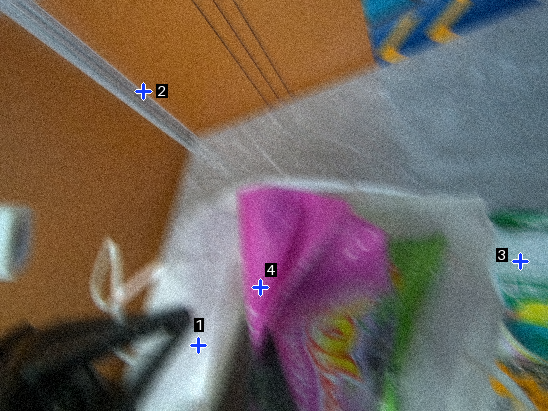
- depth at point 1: 6.4in
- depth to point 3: 10.6in
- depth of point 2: 25.8in
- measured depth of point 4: 3.2in
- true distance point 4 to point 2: 30.5in
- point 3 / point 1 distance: 13.1in
